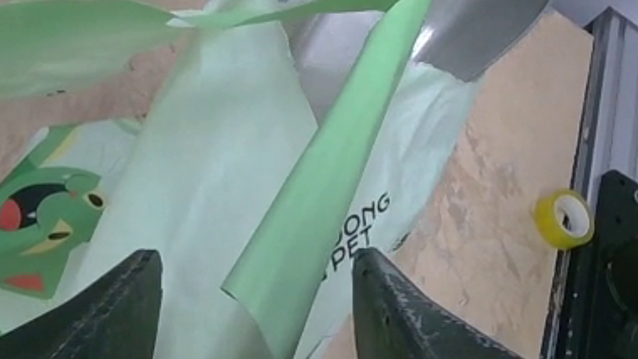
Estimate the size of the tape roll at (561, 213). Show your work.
Real span ≈ 4.6 cm
Edges: (554, 192), (573, 247)
Apparent span = √((573 - 554)² + (247 - 192)²) = 58 px
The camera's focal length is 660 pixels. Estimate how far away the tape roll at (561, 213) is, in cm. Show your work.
Depth = focal length × real span / apparent span = 660 × 4.6 / 58 = 52.3 cm
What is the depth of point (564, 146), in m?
0.58
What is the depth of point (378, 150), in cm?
20.7
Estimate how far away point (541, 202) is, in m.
0.54
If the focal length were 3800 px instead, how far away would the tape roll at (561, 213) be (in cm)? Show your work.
Depth = focal length × real span / apparent span = 3800 × 4.6 / 58 = 301.4 cm
